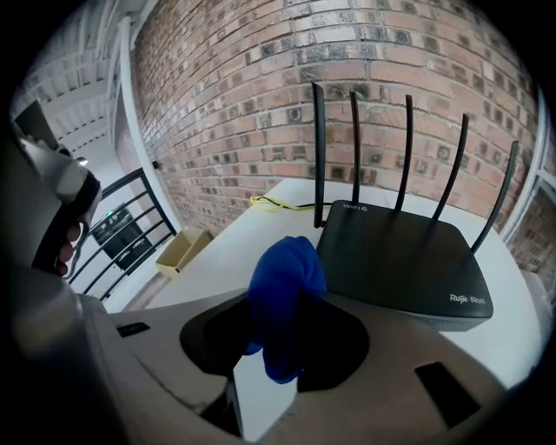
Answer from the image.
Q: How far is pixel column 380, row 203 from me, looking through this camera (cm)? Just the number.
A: 28.0
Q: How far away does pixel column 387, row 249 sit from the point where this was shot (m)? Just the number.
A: 0.127
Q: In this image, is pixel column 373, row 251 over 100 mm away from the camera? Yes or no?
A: yes
